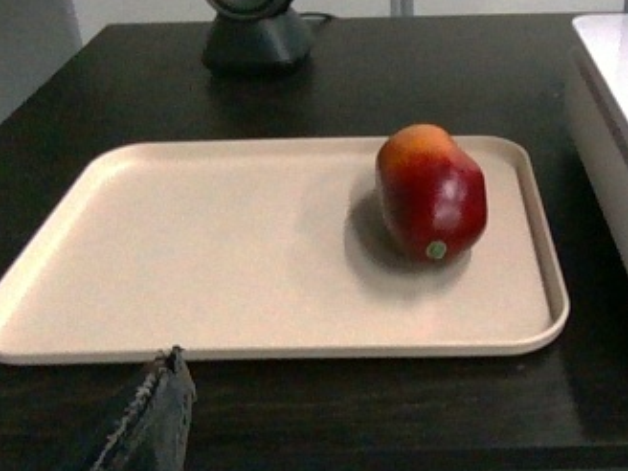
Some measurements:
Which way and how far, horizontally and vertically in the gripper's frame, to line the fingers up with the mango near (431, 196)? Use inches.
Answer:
0.3 to the left, then 5.5 down
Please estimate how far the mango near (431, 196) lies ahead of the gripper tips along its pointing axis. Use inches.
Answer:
11.1
